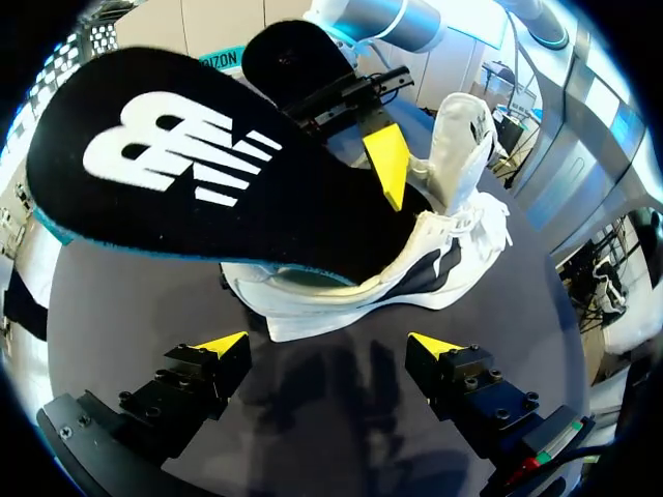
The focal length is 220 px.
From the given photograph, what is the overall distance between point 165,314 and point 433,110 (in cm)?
297.1

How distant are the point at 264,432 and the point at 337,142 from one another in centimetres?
39.3

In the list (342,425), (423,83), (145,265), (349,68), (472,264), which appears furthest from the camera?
(423,83)

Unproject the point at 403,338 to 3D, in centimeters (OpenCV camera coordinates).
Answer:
(6.7, 7.7, 18.2)

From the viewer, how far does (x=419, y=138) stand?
1.177 feet

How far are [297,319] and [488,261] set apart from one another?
0.181 meters

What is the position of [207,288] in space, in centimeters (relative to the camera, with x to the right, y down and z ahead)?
(-12.4, 3.5, 19.6)

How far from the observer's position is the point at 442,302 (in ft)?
0.612

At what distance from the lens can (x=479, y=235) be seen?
15.7 cm

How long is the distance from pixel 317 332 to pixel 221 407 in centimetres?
11.8

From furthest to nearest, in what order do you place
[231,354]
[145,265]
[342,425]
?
[145,265], [342,425], [231,354]

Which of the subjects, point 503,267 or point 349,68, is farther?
point 503,267

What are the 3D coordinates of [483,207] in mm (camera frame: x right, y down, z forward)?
(122, -37, 141)

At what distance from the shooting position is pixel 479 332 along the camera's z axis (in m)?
0.182

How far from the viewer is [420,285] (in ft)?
0.487

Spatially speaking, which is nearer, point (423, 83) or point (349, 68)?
point (349, 68)

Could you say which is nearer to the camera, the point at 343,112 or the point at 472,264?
the point at 343,112

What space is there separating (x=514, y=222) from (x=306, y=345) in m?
0.365

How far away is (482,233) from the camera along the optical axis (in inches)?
6.07

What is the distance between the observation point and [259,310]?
136 mm

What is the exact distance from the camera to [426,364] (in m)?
0.084

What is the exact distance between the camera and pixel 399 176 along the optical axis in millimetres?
97

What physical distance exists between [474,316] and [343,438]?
7.02 inches
